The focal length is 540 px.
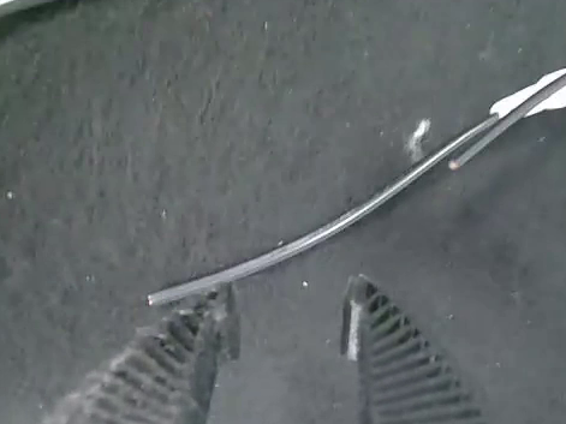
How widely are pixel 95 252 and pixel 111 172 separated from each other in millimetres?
27

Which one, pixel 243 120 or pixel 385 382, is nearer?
pixel 385 382

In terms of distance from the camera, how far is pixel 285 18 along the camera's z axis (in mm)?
175

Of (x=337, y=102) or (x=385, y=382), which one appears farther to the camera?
(x=337, y=102)

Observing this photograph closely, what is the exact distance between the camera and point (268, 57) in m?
0.176

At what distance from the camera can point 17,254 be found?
6.95 inches

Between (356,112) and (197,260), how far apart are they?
72 mm

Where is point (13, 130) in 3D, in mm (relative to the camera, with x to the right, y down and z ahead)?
(-85, -26, 172)

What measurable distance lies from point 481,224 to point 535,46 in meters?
0.061

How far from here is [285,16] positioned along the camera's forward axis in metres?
0.175

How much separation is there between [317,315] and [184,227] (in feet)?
0.180

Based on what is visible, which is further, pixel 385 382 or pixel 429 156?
pixel 429 156

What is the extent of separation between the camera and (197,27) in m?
0.173

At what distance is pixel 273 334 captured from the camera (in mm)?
188

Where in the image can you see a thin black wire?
[314,234]

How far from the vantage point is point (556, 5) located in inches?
7.19

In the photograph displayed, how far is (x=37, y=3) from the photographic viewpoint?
0.552ft

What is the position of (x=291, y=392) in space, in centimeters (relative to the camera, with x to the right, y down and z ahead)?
(0.3, 6.3, 19.1)
